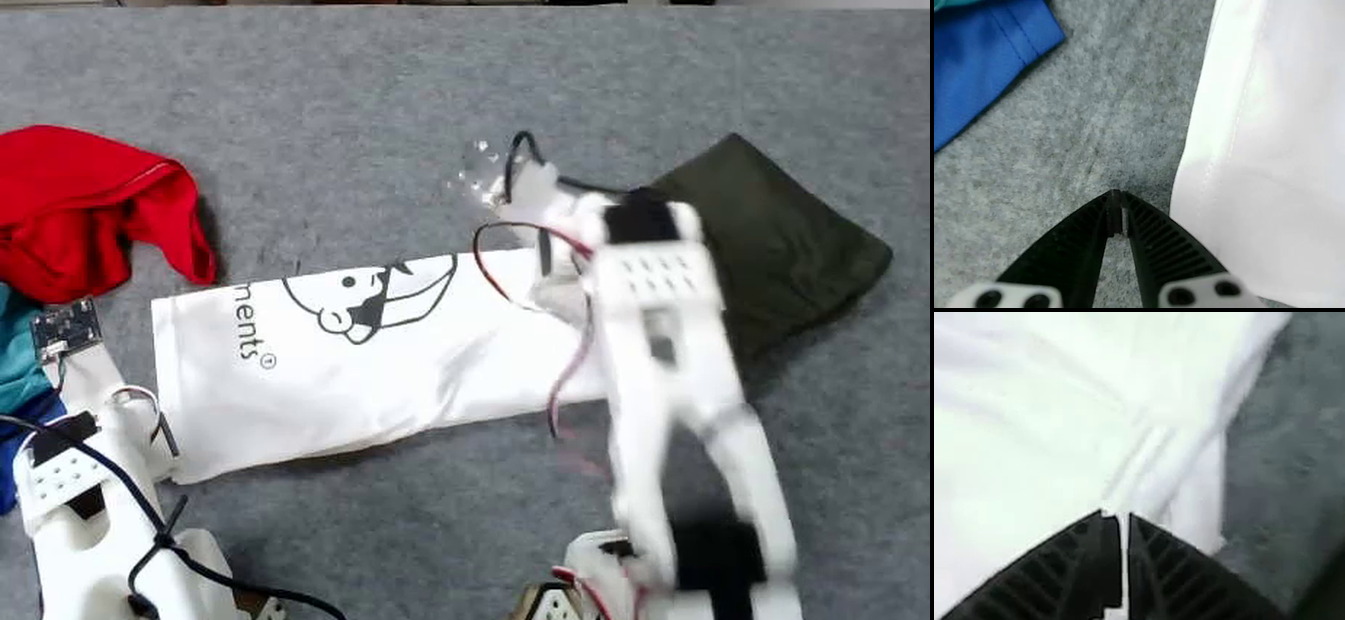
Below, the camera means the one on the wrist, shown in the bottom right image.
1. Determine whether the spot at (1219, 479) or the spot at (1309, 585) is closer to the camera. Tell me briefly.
The spot at (1219, 479) is nearer.
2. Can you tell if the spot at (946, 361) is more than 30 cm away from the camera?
no
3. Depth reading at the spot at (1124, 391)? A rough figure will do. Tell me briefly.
18 cm, roughly.
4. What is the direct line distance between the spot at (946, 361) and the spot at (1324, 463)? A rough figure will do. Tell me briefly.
Just about 11 cm.
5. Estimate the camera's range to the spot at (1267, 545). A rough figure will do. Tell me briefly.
It's 21 cm away.
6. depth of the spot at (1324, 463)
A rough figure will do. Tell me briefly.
About 21 cm from the camera.
